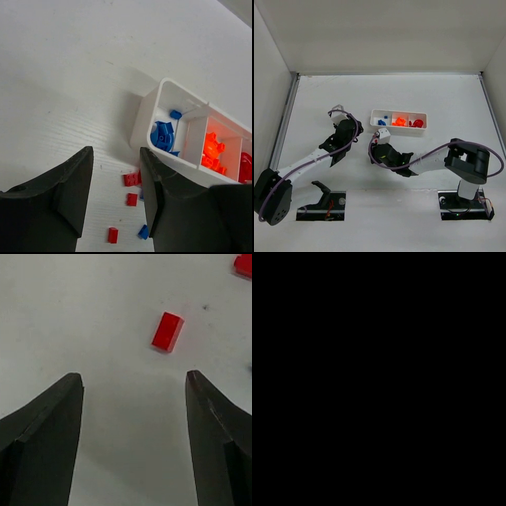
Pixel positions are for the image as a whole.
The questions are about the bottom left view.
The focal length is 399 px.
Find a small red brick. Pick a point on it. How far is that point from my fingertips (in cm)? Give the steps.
Where the fingertips would meet: at (133, 380), depth ~ 14.9 cm
Small red brick: at (167, 331), depth ~ 17.3 cm
Ahead = object depth - fingertip depth = 17.3 - 14.9 = 2.4 cm
Right of the fingertips ~ 1.4 cm
Down from the fingertips ~ -1.8 cm
Total distance = sqrt(ahead**2 + right**2 + down**2) = sqrt(2.4**2 + 1.4**2 + (-1.8)**2) = 3.3 cm
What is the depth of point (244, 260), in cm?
17.0
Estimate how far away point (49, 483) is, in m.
0.100
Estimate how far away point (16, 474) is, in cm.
7.6
